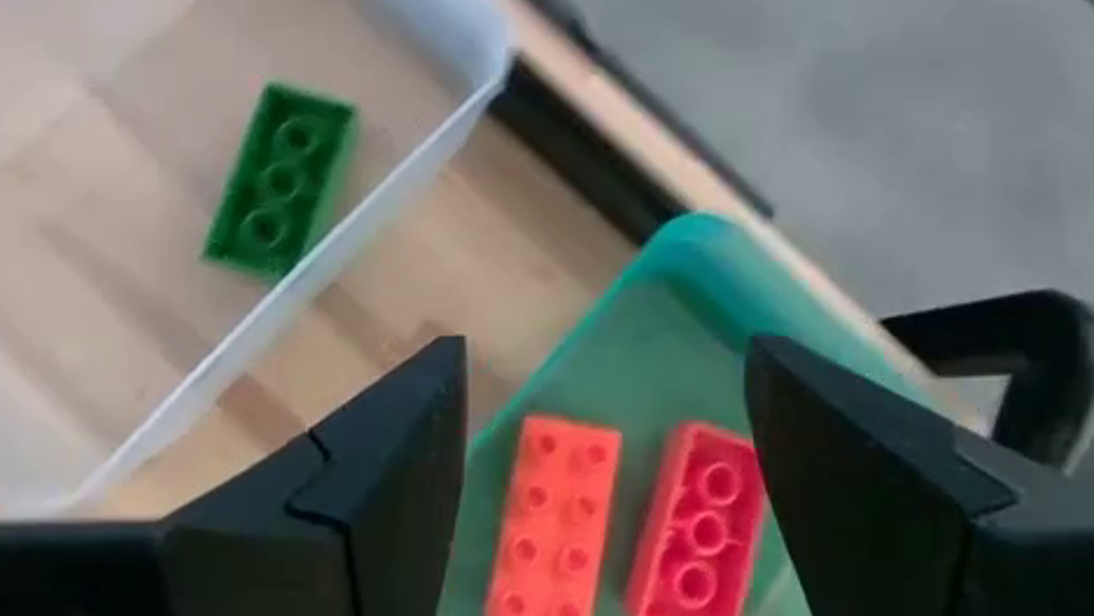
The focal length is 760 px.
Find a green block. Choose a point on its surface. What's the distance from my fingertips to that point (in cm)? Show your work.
Where the fingertips would meet: at (615, 364), depth ≈ 10.9 cm
Green block: at (278, 176), depth ≈ 25.0 cm
Ahead = object depth − fingertip depth = 25.0 − 10.9 = 14.1 cm
Right of the fingertips ≈ -9.8 cm
Down from the fingertips ≈ -3.8 cm
Distance = √(ahead² + right² + down²) = √(14.1² + (-9.8)² + (-3.8)²) = 17.6 cm
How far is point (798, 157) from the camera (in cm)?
126.2
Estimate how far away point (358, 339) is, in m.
0.264
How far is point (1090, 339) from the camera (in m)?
0.260
